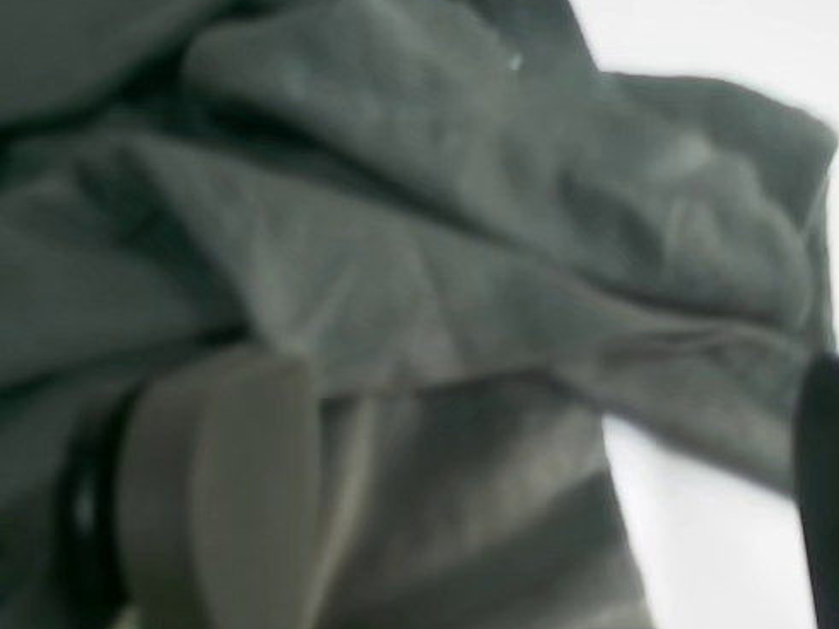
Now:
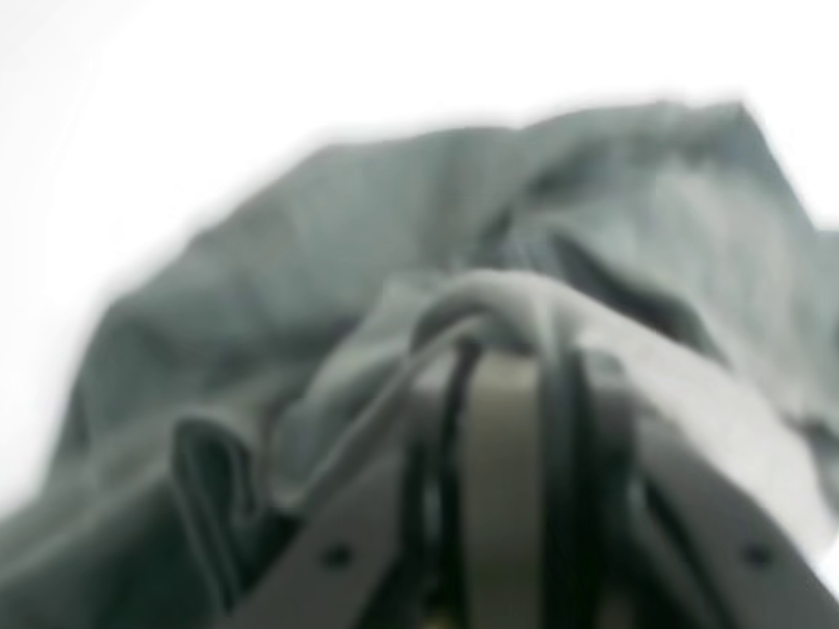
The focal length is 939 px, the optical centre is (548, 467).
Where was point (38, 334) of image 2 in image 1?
out of view
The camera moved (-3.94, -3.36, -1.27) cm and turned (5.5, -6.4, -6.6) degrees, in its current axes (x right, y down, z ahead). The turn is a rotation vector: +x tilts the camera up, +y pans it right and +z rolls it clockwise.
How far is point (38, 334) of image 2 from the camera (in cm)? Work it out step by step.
Match in image 1: out of view, so can't triangulate
Depth by eye ≈ 29.5 cm
